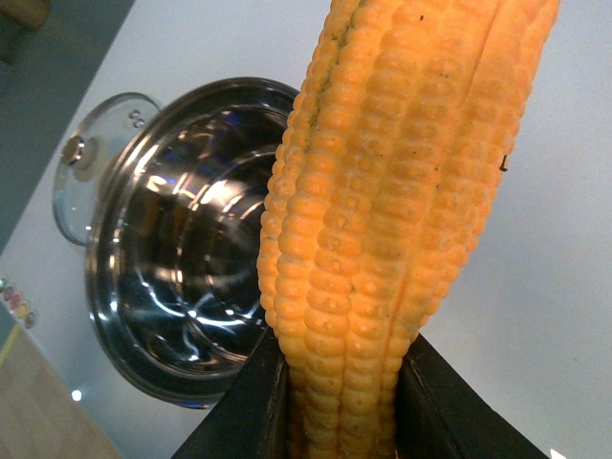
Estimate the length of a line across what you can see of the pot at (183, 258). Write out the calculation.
True size ≈ 24.4 cm
Edges: (160, 399), (203, 86)
Apparent size = sqrt((203 - 160)^2 + (399 - 86)^2) = 316 px
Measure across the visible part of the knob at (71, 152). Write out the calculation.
True size ≈ 4.3 cm
Edges: (68, 165), (77, 136)
Apparent size = sqrt((77 - 68)^2 + (165 - 136)^2) = 30 px
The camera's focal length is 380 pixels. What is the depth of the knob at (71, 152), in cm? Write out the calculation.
Depth = focal length * true size / apparent size = 380 * 4.3 / 30 = 54.5 cm
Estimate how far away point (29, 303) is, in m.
0.599
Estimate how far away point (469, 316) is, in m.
0.306
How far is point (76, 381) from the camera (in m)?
0.514
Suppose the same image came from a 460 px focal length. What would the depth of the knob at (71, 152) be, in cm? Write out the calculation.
Depth = focal length * true size / apparent size = 460 * 4.3 / 30 = 65.9 cm
